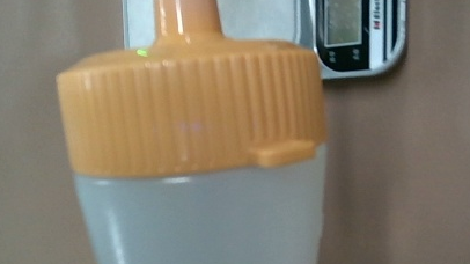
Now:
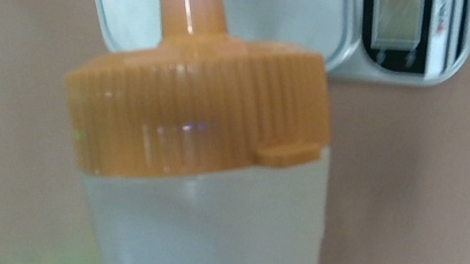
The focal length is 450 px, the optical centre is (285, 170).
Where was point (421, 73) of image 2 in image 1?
[367, 67]
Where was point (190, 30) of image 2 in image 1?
moved
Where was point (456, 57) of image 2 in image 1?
[392, 48]
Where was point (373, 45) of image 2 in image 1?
[325, 46]
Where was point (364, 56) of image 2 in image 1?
[319, 59]
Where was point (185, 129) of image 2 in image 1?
moved
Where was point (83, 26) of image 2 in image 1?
hidden
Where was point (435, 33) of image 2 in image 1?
[373, 29]
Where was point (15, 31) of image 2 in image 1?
hidden
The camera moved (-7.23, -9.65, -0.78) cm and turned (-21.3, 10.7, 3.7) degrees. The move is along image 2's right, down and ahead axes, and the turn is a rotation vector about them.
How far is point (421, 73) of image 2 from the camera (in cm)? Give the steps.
Same point in image 1: (367, 67)
Lens distortion: small
With the camera's turn undone = (367, 67) rotated by (21.3, -10.7, -3.7) degrees = (274, -136)
Disparity in y = -136 - 73 = -209 px
Pixels from centre = -136 - 170 = -306 px
Depth = (focal length * move down - pixels from centre * move ahead) / disparity = (450 * (-9.65) - (-306) * (-0.78)) / (-209) = (-4342.5 - 238.68) / (-209) = -4581.18 / (-209) = 21.9 cm
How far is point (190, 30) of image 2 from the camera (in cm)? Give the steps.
Same point in image 1: it moved, so can't triangulate
Estimated depth: about 8.8 cm
